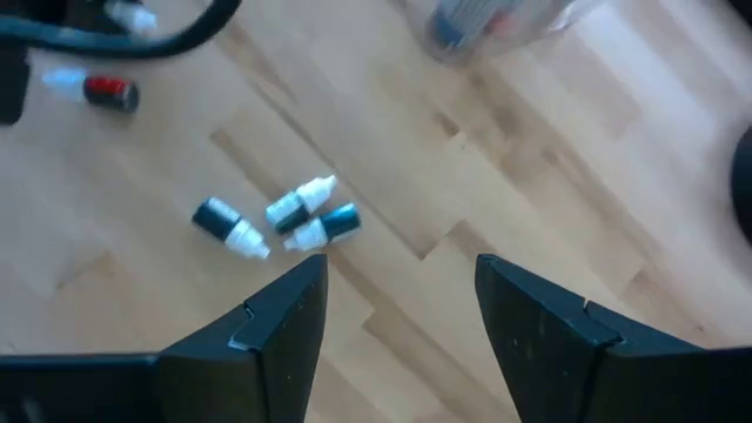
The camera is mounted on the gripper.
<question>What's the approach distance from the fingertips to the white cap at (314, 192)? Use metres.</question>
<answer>0.134 metres</answer>
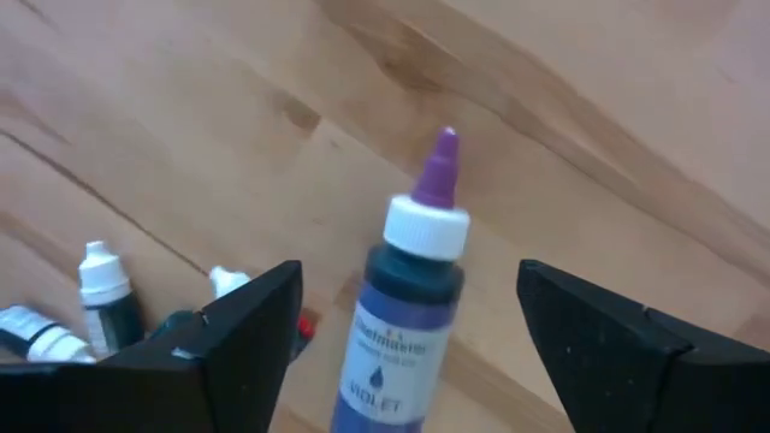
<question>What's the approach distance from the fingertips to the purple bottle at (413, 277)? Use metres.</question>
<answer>0.019 metres</answer>
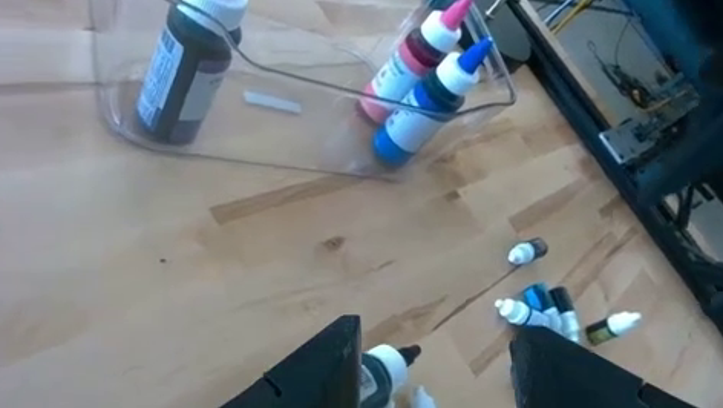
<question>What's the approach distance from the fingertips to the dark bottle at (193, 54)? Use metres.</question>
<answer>0.179 metres</answer>
